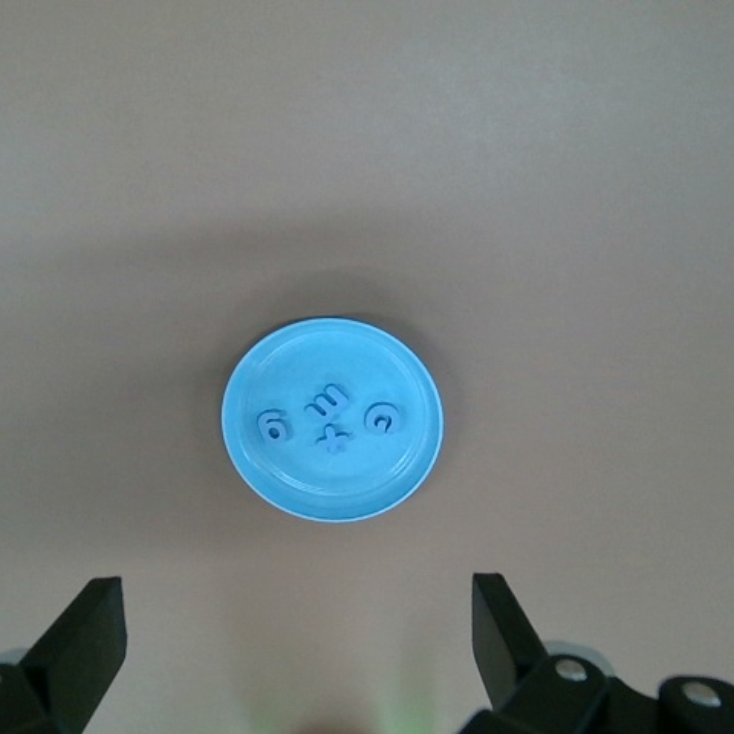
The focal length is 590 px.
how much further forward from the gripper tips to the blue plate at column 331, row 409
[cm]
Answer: 37.5 centimetres.
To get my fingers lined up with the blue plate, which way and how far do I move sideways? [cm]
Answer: 0.9 centimetres to the right.
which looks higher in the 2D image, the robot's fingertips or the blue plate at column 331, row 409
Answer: The blue plate at column 331, row 409.
